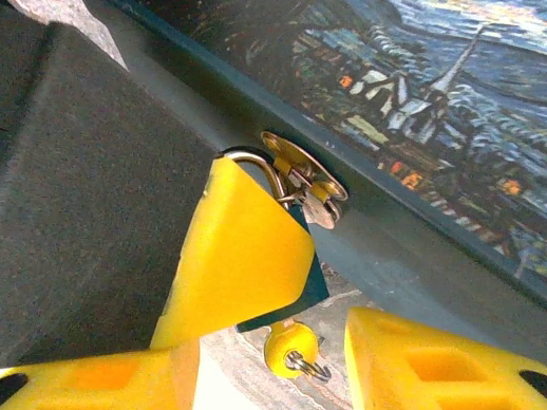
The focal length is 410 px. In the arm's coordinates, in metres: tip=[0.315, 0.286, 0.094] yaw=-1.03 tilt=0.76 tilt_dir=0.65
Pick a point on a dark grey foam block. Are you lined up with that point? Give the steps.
Dark grey foam block: pixel (55, 194)
Where the gripper would land if lowered vertically: (293, 318)
Gap right in the picture ≈ -0.025 m
Gap up in the picture ≈ 0.021 m
Picture right, in the arm's axes = (cos(yaw), sin(yaw)) = (cos(-1.03), sin(-1.03)) = (0.515, -0.857)
Picture up, in the arm's axes = (-sin(yaw), cos(yaw)) = (0.857, 0.515)
Move = gap right * picture right + gap up * picture up = -0.025 * (0.515, -0.857) + 0.021 * (0.857, 0.515) = (0.005, 0.032) m
Target = tip + move = (0.315, 0.286) + (0.005, 0.032) = (0.320, 0.318) m
Distance to move = sqrt(0.005^2 + 0.032^2) = 0.032 m
Lined up (within 0.02 m)? 0.032 >= 0.02, so no
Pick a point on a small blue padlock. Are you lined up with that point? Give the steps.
Small blue padlock: pixel (305, 292)
Where the gripper would land if lowered vertically: (293, 318)
Gap right in the picture ≈ 0.009 m
Gap up in the picture ≈ 0.009 m
Picture right, in the arm's axes = (cos(yaw), sin(yaw)) = (cos(-1.03), sin(-1.03)) = (0.515, -0.857)
Picture up, in the arm's axes = (-sin(yaw), cos(yaw)) = (0.857, 0.515)
Move = gap right * picture right + gap up * picture up = 0.009 * (0.515, -0.857) + 0.009 * (0.857, 0.515) = (0.012, -0.003) m
Target = tip + move = (0.315, 0.286) + (0.012, -0.003) = (0.327, 0.283) m
Distance to move = sqrt(0.012^2 + (-0.003)^2) = 0.012 m
Lined up (within 0.02 m)? 0.012 < 0.02, so yes
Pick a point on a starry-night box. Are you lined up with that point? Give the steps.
Starry-night box: pixel (436, 35)
Where the gripper would land if lowered vertically: (293, 318)
Gap right in the picture ≈ 0.039 m
Gap up in the picture ≈ 0.059 m
Picture right, in the arm's axes = (cos(yaw), sin(yaw)) = (cos(-1.03), sin(-1.03)) = (0.515, -0.857)
Picture up, in the arm's axes = (-sin(yaw), cos(yaw)) = (0.857, 0.515)
Move = gap right * picture right + gap up * picture up = 0.039 * (0.515, -0.857) + 0.059 * (0.857, 0.515) = (0.071, -0.003) m
Target = tip + move = (0.315, 0.286) + (0.071, -0.003) = (0.386, 0.283) m
Distance to move = sqrt(0.071^2 + (-0.003)^2) = 0.071 m
Lined up (within 0.02 m)? 0.071 >= 0.02, so no
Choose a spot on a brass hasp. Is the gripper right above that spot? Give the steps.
Brass hasp: pixel (300, 173)
Where the gripper would land if lowered vertically: (293, 318)
Gap right in the picture ≈ 0.009 m
Gap up in the picture ≈ 0.034 m
Picture right, in the arm's axes = (cos(yaw), sin(yaw)) = (cos(-1.03), sin(-1.03)) = (0.515, -0.857)
Picture up, in the arm's axes = (-sin(yaw), cos(yaw)) = (0.857, 0.515)
Move = gap right * picture right + gap up * picture up = 0.009 * (0.515, -0.857) + 0.034 * (0.857, 0.515) = (0.034, 0.010) m
Target = tip + move = (0.315, 0.286) + (0.034, 0.010) = (0.349, 0.296) m
Distance to move = sqrt(0.034^2 + 0.010^2) = 0.035 m
Lined up (within 0.02 m)? 0.035 >= 0.02, so no
